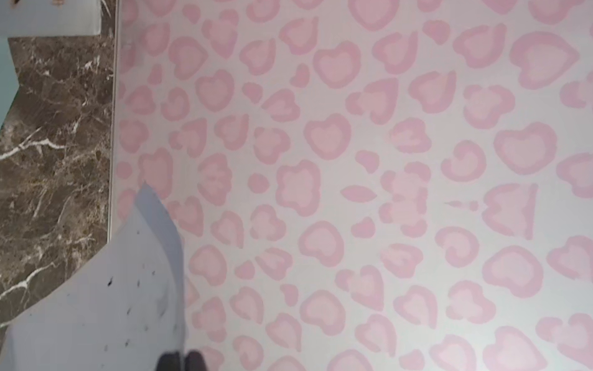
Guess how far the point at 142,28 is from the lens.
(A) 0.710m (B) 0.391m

A

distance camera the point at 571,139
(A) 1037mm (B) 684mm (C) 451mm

B

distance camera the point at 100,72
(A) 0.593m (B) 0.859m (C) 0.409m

A

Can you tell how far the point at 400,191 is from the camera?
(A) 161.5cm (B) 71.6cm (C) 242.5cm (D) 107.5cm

B

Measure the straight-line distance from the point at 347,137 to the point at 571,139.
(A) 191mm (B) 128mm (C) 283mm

C

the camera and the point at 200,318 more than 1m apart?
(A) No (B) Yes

A

